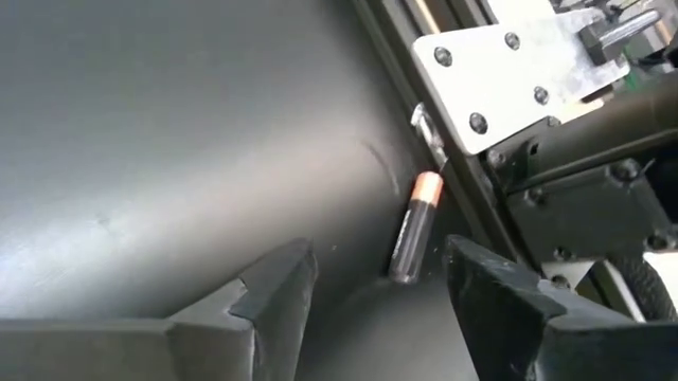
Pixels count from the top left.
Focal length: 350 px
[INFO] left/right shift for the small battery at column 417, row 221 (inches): right by 0.7
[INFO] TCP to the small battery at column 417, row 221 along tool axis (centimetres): 1.7
